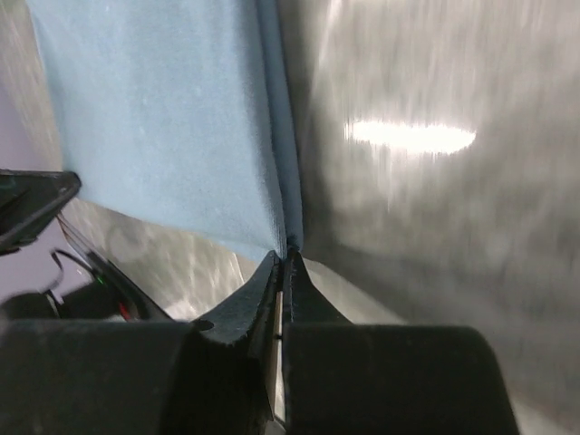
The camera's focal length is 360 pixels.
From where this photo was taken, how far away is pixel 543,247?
8.7 centimetres
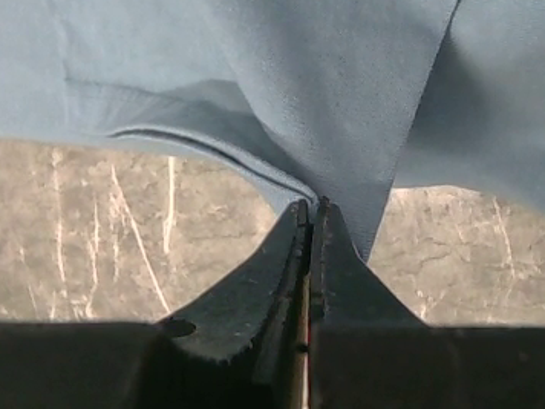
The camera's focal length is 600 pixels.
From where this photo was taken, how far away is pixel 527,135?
17.0 centimetres
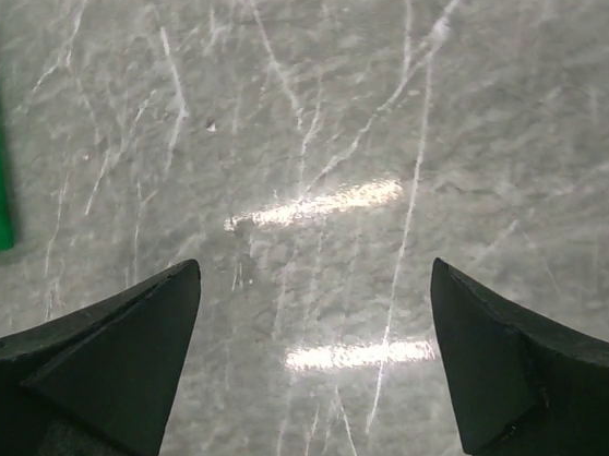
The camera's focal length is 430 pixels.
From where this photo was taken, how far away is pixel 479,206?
33.6 centimetres
